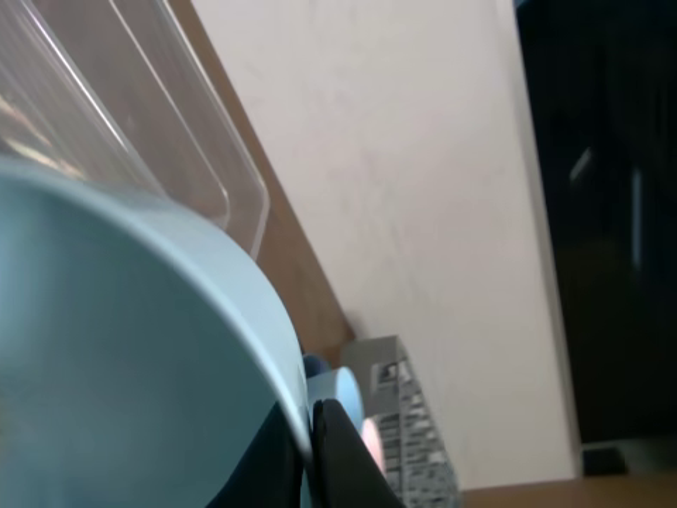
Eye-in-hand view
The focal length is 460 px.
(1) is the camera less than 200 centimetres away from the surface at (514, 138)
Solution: Yes.
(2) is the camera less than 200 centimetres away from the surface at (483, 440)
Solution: Yes.
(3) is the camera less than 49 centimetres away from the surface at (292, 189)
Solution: No.
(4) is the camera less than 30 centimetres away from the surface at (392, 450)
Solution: No.
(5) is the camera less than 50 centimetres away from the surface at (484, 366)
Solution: No.
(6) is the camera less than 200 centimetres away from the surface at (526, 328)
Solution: Yes.
